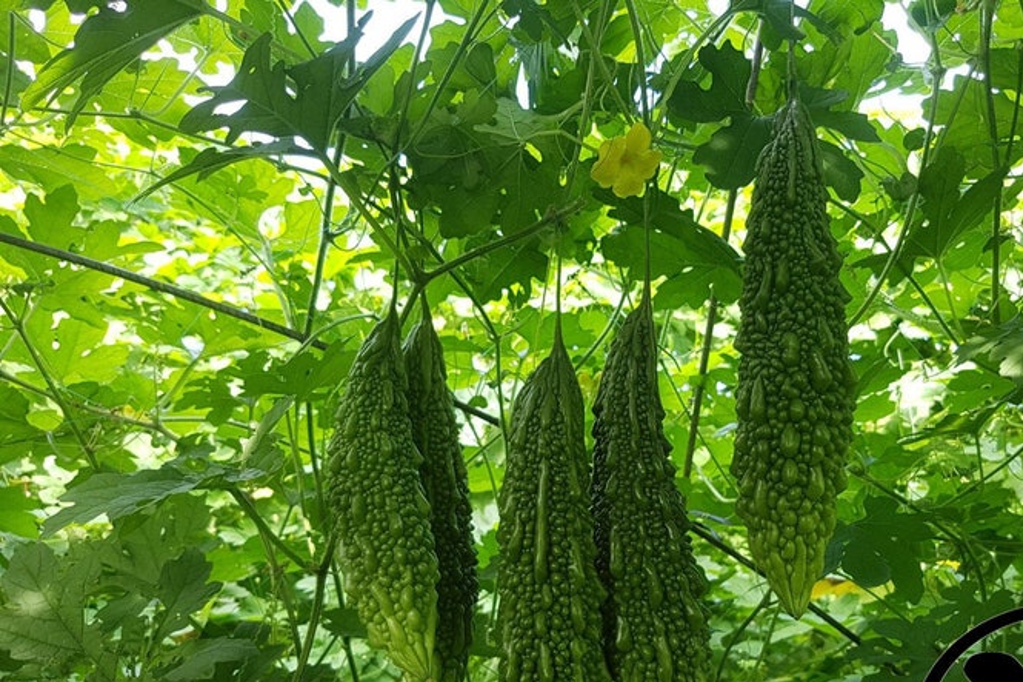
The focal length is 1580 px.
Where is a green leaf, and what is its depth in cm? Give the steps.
Pixel: (293, 102)
Endpoints: (182, 127), (413, 25)
Apparent span = √((413 − 182)² + (127 − 25)²) = 253 px
Real span ≈ 11.9 cm
Depth = focal length × real span / apparent span = 1580 × 11.9 / 253 = 74.3 cm
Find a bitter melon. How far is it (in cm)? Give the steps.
Pixel: (791, 365)
Endpoints: (791, 102), (796, 615)
Apparent span = √((796 − 791)² + (615 − 102)²) = 513 px
Real span ≈ 23.6 cm
Depth = focal length × real span / apparent span = 1580 × 23.6 / 513 = 72.7 cm
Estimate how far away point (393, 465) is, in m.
0.74
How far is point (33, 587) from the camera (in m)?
0.84
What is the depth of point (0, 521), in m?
1.04
